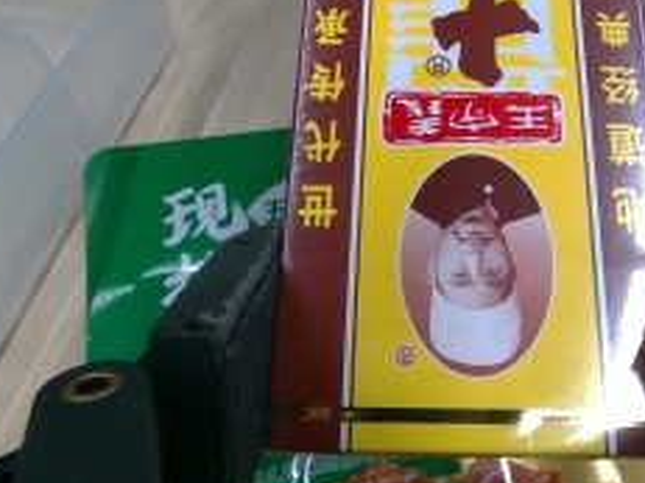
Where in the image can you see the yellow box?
[473,157]

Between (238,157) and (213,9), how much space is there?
11.0cm

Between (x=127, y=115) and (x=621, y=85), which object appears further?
(x=127, y=115)

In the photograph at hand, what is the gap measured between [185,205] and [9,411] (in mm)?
82

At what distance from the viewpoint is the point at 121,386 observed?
0.216 ft

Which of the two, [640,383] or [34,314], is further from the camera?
[34,314]

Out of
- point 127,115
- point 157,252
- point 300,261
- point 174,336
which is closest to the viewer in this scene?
point 174,336

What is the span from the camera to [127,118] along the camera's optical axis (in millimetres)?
257

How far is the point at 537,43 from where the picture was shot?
3.48 inches

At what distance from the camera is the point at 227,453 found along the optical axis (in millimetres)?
69

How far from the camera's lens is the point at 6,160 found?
0.622 feet

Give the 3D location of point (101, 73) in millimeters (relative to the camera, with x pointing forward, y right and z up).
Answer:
(230, -78, 61)

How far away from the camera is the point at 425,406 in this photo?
0.079 metres

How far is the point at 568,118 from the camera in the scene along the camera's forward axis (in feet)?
0.277

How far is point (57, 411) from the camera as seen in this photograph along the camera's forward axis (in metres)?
0.062

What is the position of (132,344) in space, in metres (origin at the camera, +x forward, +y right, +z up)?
(0.195, -0.057, -0.031)

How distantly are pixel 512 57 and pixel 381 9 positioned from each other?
2.2 cm
